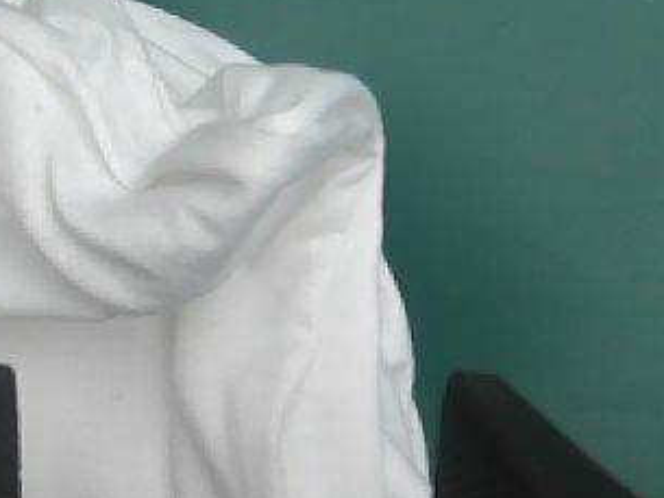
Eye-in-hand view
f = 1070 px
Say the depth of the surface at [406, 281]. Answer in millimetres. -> Around 235 millimetres.
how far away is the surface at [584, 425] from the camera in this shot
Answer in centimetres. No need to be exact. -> Around 24 centimetres.
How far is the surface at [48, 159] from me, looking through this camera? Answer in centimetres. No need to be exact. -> Around 18 centimetres.
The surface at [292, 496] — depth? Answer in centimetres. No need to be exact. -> Around 18 centimetres.
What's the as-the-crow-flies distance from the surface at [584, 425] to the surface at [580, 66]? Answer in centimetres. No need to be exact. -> Around 7 centimetres.
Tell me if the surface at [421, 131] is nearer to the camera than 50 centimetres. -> Yes.
